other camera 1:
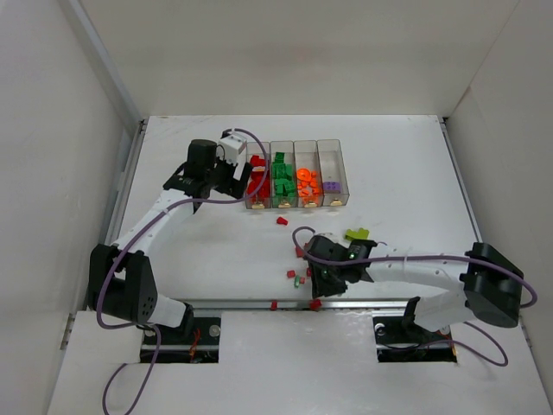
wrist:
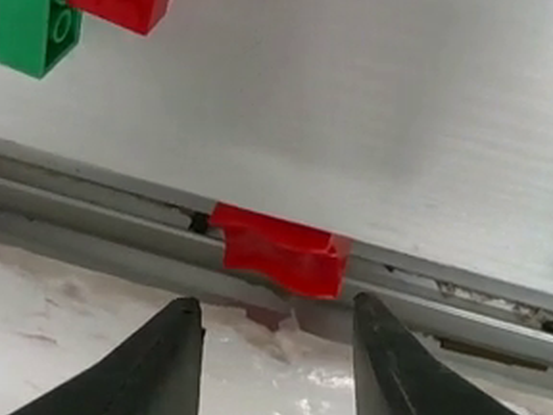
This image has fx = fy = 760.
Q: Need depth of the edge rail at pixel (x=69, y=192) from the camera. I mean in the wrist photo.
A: 199 mm
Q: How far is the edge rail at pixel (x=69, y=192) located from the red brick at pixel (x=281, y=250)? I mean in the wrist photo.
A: 62 mm
